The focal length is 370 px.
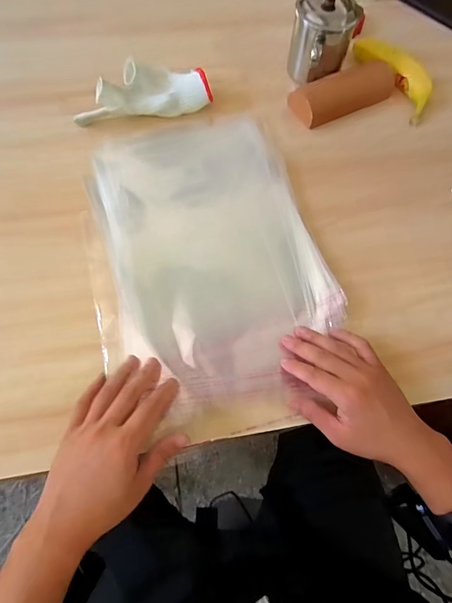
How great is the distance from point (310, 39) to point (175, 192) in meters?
0.300

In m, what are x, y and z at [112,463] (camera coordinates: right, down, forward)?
(-0.092, 0.132, 0.302)

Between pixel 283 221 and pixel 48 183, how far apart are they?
0.313 metres

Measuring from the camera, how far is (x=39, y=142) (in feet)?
1.761

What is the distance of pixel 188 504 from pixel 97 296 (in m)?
0.889

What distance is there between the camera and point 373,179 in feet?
1.817

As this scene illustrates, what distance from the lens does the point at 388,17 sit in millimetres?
645

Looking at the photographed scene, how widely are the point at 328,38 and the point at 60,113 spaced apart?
1.336ft

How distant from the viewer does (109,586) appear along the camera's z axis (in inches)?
18.32

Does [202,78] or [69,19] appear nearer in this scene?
[202,78]

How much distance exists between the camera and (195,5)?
29.89 inches

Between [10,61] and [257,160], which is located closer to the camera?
[257,160]

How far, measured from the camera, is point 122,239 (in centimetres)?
46.7

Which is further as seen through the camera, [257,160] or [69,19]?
[69,19]

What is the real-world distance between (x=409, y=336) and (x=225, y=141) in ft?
1.197

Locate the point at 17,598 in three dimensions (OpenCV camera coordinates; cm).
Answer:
(-15.3, 21.9, 27.3)

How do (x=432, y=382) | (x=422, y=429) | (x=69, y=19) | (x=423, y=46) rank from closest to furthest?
(x=422, y=429) → (x=432, y=382) → (x=423, y=46) → (x=69, y=19)

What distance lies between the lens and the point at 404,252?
0.484 metres

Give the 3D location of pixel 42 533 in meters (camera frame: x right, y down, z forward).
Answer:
(-0.140, 0.178, 0.285)

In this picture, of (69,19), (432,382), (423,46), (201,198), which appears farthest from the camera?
(69,19)

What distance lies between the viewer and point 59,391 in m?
0.403

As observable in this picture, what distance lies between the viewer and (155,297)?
439mm
